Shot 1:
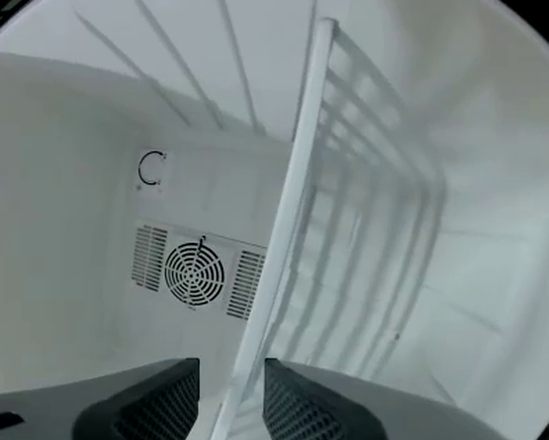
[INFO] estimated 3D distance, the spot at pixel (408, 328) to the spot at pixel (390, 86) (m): 0.22
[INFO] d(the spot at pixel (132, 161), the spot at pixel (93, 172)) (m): 0.06
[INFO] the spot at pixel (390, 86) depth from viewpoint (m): 0.11
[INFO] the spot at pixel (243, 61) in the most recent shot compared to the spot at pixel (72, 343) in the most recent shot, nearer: spot at pixel (243, 61) in the most recent shot
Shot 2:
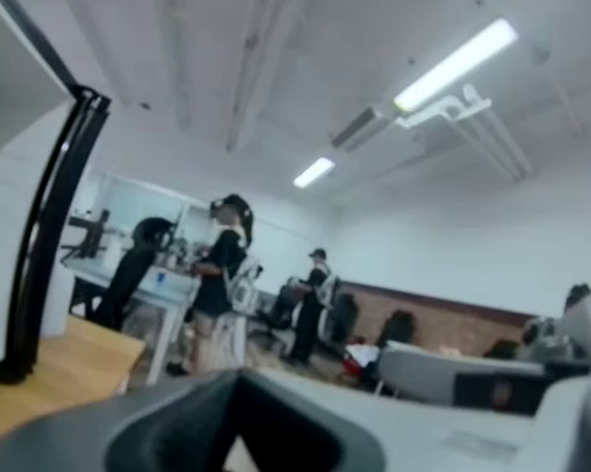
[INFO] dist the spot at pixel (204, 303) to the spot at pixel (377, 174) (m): 3.47
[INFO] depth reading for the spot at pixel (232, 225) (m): 1.56
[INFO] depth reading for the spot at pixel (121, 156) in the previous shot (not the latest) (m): 0.22
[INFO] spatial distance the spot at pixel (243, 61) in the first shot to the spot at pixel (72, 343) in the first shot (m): 0.34
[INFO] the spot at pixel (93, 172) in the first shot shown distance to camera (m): 0.18
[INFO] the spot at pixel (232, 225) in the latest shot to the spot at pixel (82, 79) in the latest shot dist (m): 4.12
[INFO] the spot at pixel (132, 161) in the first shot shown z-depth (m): 0.24
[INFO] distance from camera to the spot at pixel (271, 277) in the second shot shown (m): 4.67
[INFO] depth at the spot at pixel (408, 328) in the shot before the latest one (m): 0.20
